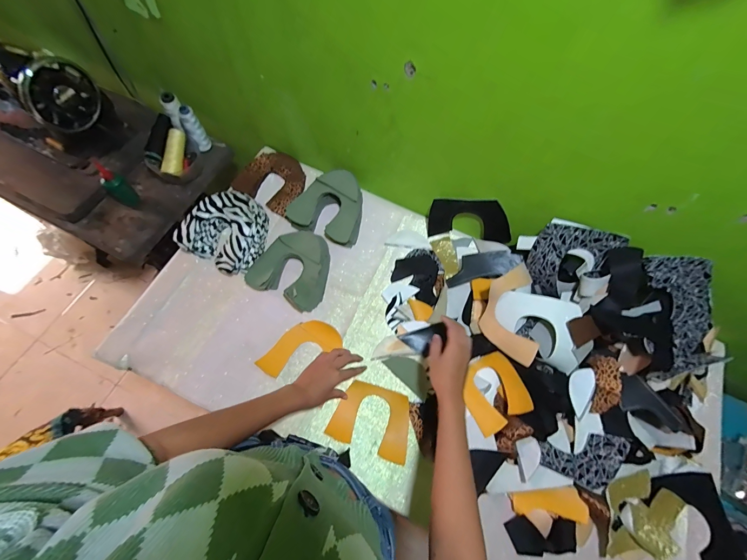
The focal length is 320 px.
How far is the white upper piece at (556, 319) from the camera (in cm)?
61.7
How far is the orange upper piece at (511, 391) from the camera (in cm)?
61.8
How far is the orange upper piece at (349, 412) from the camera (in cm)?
62.2
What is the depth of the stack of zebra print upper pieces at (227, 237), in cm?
72.1
